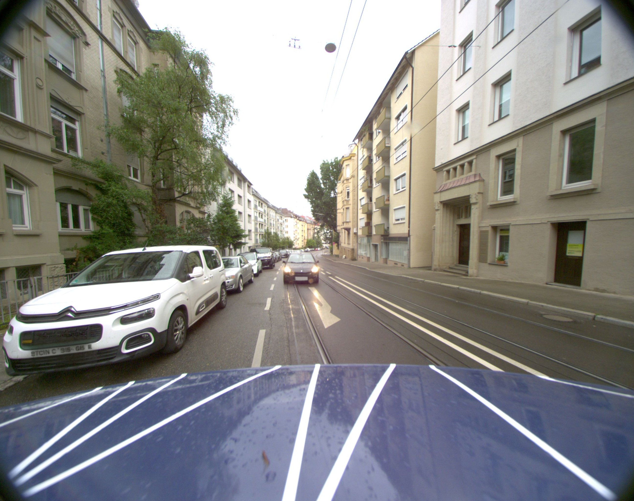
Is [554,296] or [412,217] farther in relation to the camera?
[412,217]

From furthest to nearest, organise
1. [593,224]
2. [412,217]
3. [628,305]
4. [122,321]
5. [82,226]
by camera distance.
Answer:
[412,217] → [82,226] → [593,224] → [628,305] → [122,321]

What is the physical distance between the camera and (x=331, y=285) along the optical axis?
1049 cm

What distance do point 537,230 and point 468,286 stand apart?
318cm

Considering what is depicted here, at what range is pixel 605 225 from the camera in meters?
6.62

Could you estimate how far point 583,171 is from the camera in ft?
27.2

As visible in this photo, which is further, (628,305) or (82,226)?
(82,226)

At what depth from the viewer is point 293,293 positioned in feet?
27.9

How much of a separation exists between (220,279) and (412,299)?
20.1 ft

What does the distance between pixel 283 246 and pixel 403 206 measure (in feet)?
193

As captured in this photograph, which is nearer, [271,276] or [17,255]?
[17,255]

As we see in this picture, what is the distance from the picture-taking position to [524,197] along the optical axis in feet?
29.1

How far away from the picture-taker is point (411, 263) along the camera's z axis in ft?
56.4

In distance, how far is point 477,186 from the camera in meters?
10.7

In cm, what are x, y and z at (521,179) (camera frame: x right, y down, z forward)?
(818, -296, 895)

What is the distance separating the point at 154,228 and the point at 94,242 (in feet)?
8.59

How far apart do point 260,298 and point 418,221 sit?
13871 millimetres

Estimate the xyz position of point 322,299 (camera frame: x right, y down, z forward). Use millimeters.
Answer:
(162, 1577, 7629)

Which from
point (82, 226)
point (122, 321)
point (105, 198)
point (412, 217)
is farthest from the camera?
point (412, 217)

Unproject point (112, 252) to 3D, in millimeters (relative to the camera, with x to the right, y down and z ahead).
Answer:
(-9719, -4, 10539)

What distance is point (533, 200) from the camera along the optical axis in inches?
337

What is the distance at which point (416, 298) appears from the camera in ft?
25.4

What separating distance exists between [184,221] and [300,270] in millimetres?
9979
